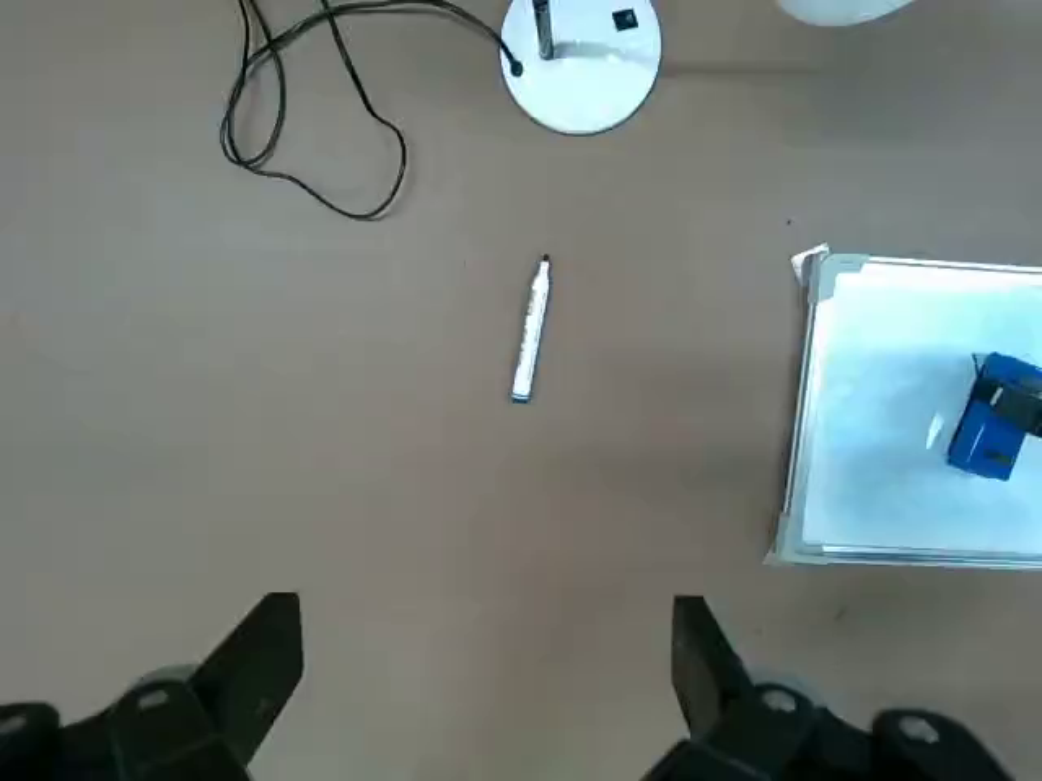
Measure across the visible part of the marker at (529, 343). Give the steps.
Real size ≈ 13.6 cm
Edges: (519, 403), (546, 255)
Size in the image = √((546 - 519)² + (403 - 255)²) = 150 px
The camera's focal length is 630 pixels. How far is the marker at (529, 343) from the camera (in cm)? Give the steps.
Distance from the camera = focal length × real size / size in the image = 630 × 13.6 / 150 = 57.1 cm
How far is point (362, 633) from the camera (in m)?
0.63
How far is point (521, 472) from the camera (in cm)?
60.5
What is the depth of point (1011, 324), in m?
0.59
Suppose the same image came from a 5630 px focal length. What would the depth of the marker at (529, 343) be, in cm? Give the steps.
Distance from the camera = focal length × real size / size in the image = 5630 × 13.6 / 150 = 510.5 cm
